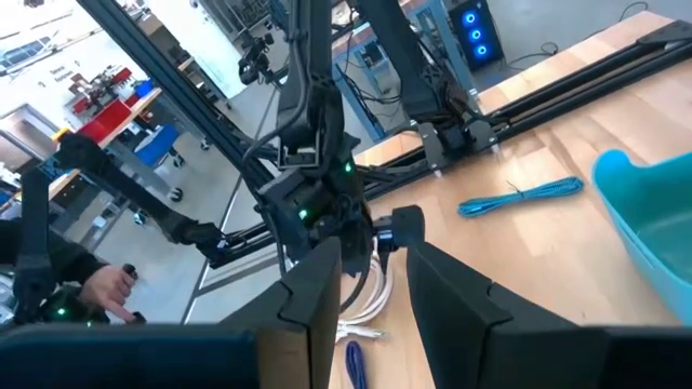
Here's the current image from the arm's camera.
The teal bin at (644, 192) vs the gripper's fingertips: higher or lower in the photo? higher
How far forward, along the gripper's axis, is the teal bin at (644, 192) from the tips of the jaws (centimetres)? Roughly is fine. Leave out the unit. 25
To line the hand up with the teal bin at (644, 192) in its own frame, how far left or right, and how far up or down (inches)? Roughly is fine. 12 right; 3 down
